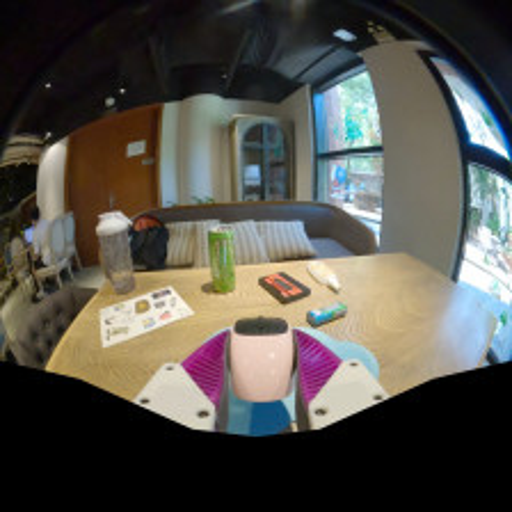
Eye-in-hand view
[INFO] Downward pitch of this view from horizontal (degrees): 21°
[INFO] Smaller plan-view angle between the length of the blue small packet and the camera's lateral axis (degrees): 17°
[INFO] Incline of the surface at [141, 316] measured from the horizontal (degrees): 1°
